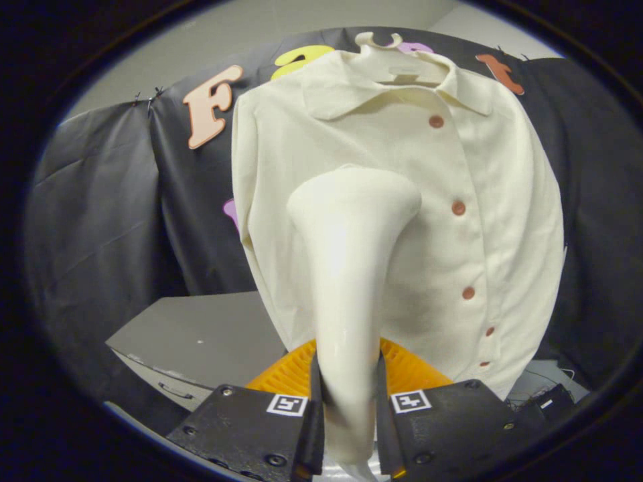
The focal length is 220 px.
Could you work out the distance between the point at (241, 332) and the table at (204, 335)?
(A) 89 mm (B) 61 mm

(A) 89 mm

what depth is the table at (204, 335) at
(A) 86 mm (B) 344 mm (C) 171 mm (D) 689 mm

(B) 344 mm

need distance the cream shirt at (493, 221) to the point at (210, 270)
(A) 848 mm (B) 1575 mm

(A) 848 mm

